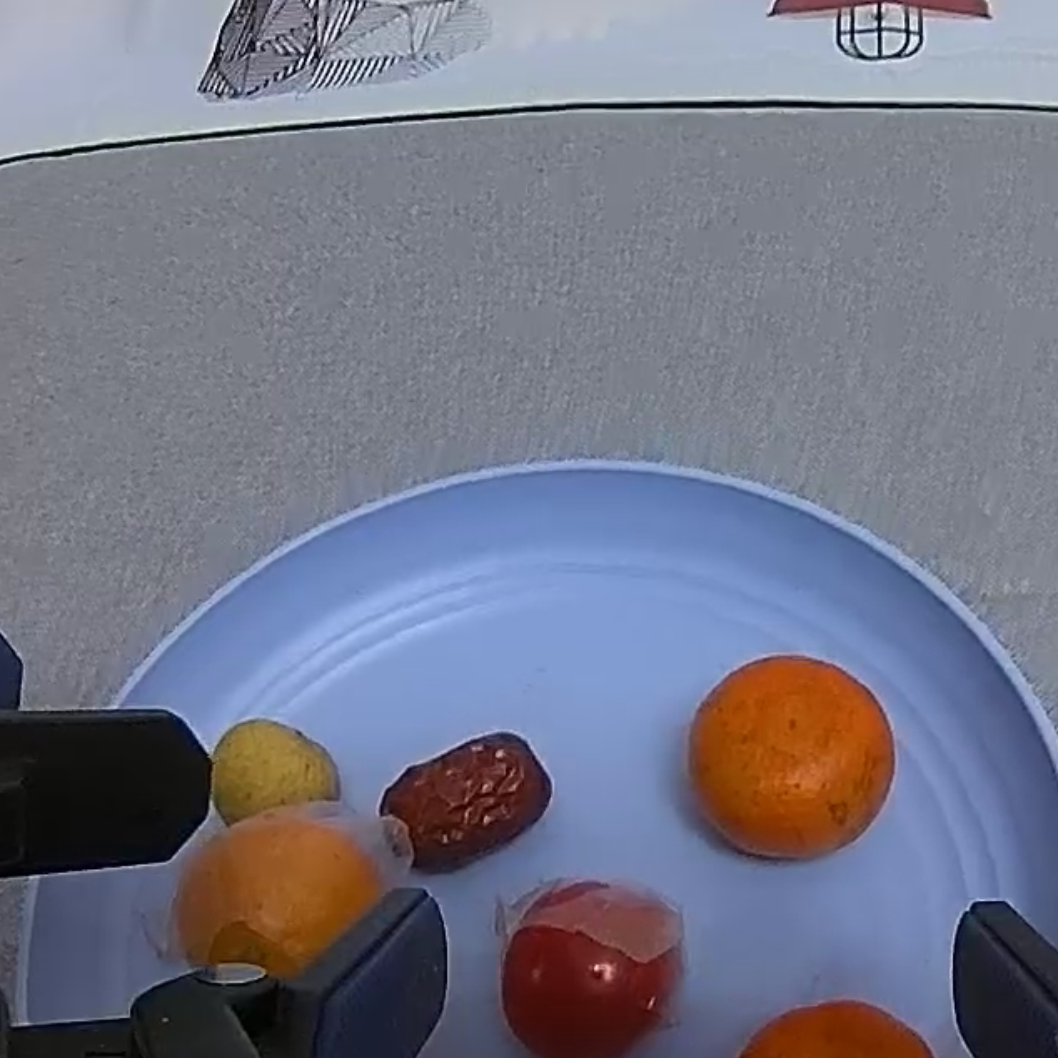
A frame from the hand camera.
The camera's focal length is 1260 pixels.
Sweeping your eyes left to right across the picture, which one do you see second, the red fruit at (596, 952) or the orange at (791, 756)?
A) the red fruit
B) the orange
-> B
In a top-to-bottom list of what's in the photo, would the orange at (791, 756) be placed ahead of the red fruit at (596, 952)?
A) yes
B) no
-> A
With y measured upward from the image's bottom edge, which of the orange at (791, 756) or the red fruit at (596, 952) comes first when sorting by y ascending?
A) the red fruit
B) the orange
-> A
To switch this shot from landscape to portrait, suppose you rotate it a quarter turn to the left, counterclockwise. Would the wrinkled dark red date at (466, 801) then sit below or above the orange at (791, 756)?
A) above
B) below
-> B
